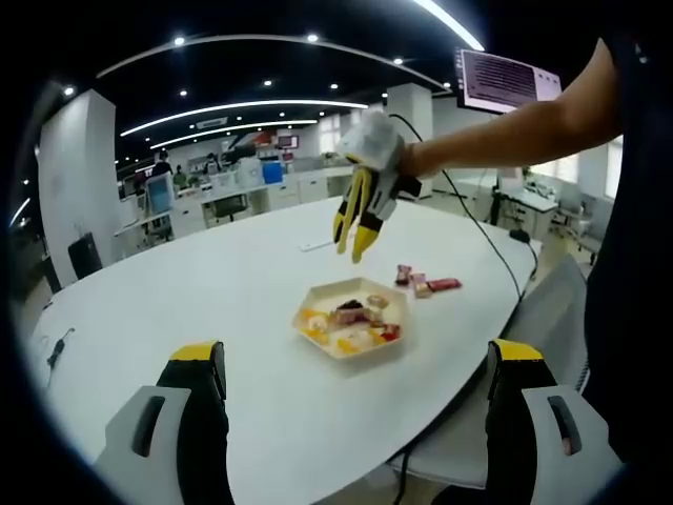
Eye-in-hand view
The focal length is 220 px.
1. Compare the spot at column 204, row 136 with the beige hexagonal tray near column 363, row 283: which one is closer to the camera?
the beige hexagonal tray near column 363, row 283
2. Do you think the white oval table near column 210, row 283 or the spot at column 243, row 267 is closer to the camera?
the white oval table near column 210, row 283
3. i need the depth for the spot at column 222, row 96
345.7 cm
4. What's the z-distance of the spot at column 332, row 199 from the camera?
138.7 cm
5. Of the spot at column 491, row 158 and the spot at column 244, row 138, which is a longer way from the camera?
the spot at column 244, row 138
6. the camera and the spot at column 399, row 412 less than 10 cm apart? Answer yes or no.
no
